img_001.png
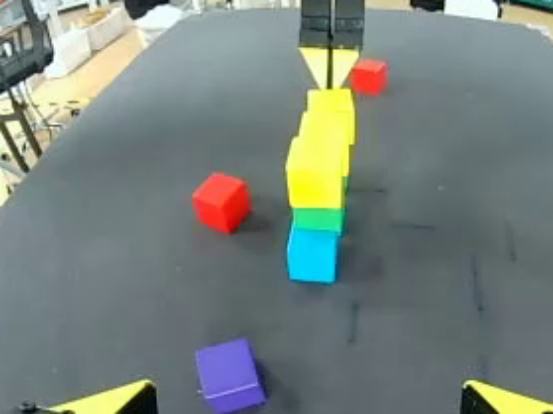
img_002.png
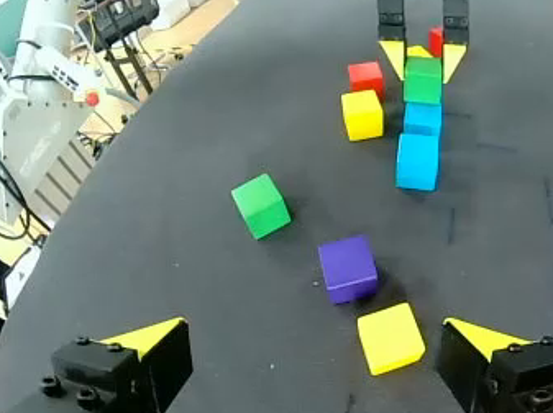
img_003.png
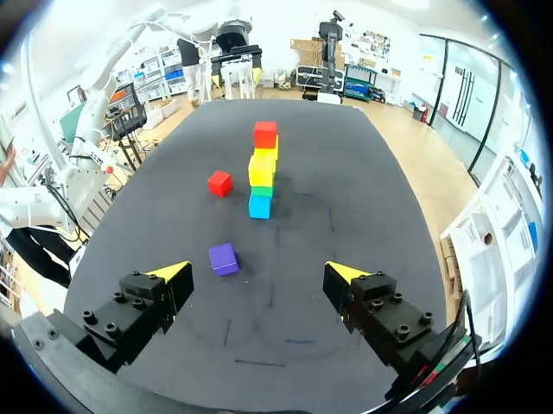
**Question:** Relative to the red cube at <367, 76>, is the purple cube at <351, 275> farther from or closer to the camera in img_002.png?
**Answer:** closer

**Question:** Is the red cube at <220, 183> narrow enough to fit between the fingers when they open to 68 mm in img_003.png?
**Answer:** yes

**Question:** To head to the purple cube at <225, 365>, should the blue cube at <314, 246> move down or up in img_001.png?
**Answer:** down

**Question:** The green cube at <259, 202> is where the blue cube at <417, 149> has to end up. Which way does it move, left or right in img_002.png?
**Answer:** left

